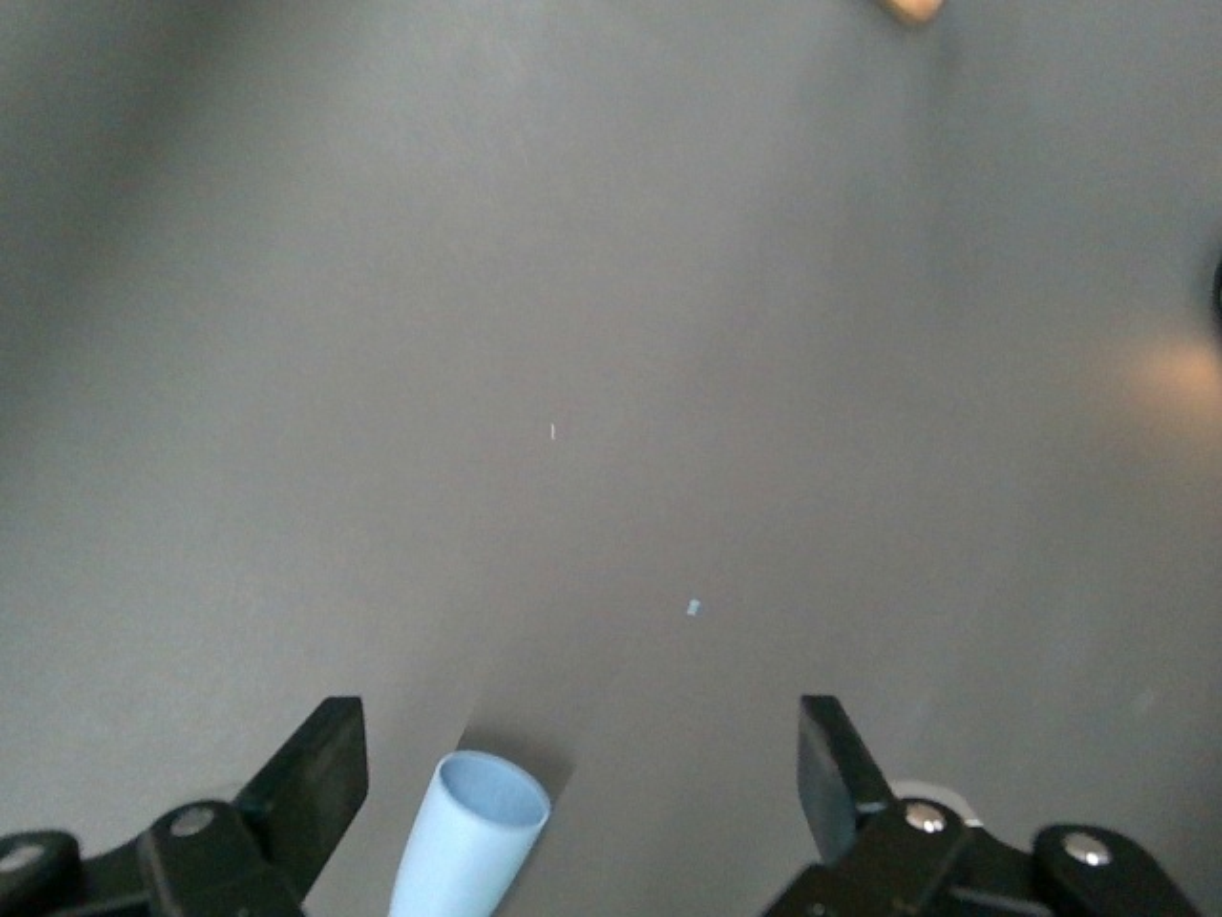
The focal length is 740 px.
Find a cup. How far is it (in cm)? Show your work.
Location: (464, 839)
Opposite edges: (412, 824), (521, 867)
Span in the image = sqrt((521 - 412)**2 + (867 - 824)**2) = 117 px
Actual span ~ 7.4 cm
Distance = focal length * actual span / span in the image = 740 * 7.4 / 117 = 46.8 cm
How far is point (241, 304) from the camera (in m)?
0.474
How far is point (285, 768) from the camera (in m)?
0.121
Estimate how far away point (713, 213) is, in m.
0.523
